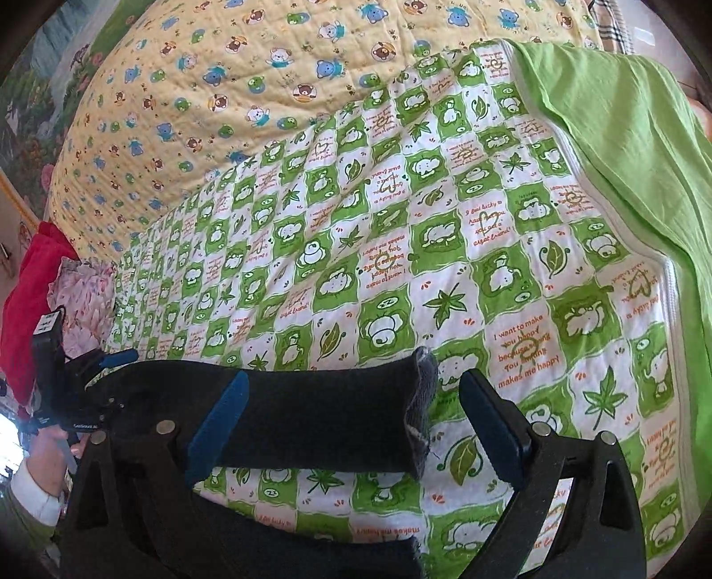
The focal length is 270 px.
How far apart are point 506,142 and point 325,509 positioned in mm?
326

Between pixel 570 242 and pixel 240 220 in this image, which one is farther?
pixel 240 220

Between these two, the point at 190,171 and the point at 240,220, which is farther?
the point at 190,171

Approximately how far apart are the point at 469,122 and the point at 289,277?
9.58 inches

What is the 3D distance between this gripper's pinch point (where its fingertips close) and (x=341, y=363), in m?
0.052

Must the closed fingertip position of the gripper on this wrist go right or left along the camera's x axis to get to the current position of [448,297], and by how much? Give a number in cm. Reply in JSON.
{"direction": "right", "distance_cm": 5.8}

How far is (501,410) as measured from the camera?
7.5 cm

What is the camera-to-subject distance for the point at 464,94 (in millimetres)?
208

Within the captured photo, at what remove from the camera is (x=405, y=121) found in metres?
0.249

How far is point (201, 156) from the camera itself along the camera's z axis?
0.353m

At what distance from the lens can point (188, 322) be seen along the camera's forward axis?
0.305m

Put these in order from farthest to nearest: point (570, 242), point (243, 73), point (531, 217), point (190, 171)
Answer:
point (190, 171)
point (243, 73)
point (531, 217)
point (570, 242)

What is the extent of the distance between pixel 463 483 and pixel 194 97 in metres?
0.506

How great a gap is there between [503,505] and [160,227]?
60.3 cm

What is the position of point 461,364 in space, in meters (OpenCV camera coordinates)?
(0.060, 0.039, 0.140)

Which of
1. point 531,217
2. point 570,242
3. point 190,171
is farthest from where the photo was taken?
point 190,171

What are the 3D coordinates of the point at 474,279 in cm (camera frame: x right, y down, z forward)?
(7.7, -0.9, 16.2)

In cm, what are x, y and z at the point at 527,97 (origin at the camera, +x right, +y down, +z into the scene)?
(18.9, -21.5, 19.4)

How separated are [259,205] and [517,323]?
30.2 centimetres

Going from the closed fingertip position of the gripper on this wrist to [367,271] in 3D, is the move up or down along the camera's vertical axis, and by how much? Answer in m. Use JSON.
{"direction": "up", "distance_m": 0.053}

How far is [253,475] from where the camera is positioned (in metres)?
0.162

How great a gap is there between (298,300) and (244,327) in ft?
0.253

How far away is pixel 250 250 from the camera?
30.2 centimetres

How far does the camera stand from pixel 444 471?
0.112 metres

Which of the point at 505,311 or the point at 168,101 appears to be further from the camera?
the point at 168,101

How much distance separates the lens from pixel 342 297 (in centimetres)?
20.7

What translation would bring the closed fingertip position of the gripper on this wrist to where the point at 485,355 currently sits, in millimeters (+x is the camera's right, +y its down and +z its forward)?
(71, -3, 6)
